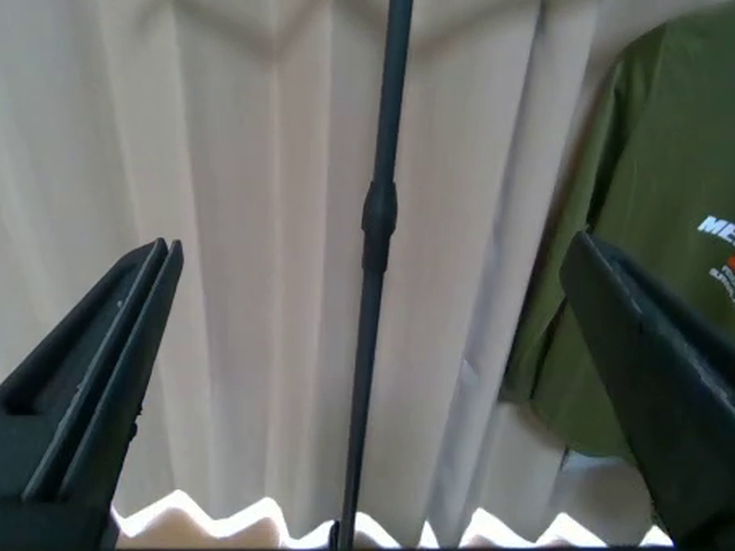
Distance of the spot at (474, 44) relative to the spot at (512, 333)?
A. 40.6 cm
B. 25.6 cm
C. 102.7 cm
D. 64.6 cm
A.

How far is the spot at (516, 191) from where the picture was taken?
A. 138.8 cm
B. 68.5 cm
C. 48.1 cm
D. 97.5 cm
B.

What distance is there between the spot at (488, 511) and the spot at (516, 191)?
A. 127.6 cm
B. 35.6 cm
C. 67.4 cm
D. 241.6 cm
C.

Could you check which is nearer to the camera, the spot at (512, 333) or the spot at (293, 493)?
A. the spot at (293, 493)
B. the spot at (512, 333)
B.

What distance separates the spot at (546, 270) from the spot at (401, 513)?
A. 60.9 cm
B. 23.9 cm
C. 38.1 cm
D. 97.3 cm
A.

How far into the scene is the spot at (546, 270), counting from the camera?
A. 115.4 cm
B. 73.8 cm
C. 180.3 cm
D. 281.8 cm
B.

